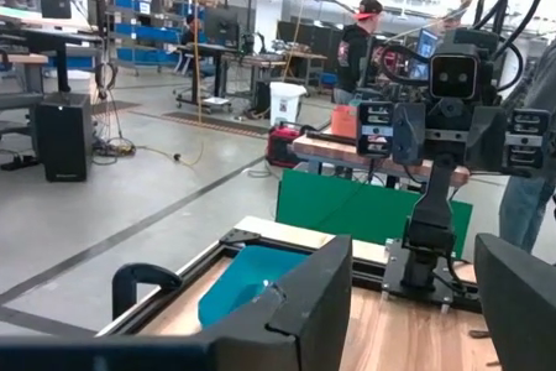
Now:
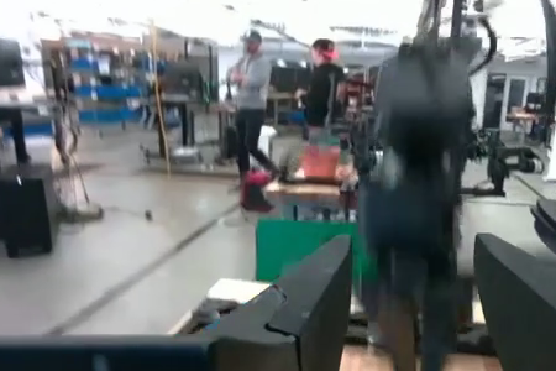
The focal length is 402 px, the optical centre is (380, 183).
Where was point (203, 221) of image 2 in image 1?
[229, 169]
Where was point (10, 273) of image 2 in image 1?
[47, 196]
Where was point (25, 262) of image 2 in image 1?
[61, 187]
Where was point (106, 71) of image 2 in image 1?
[147, 11]
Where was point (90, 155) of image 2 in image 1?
[126, 93]
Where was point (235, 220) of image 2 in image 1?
[259, 171]
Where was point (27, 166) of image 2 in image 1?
[68, 95]
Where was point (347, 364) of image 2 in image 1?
[360, 306]
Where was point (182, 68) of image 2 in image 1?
[220, 17]
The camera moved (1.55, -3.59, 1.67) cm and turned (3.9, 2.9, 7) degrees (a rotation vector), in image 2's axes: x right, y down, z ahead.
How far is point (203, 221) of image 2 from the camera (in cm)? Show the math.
Same point in image 1: (229, 169)
Lens distortion: small
With the camera's turn undone = (229, 169) rotated by (-3.9, -2.9, -7) degrees = (206, 216)
Shift in y = 216 - 221 = -5 px, too small to triangulate
Depth: about 380.7 cm
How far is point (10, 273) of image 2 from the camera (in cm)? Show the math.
Same point in image 1: (47, 196)
Lens distortion: small
With the camera's turn undone = (47, 196) rotated by (-3.9, -2.9, -7) degrees = (14, 269)
Shift in x = 14 - 10 = 4 px, too small to triangulate
Depth: about 264.9 cm
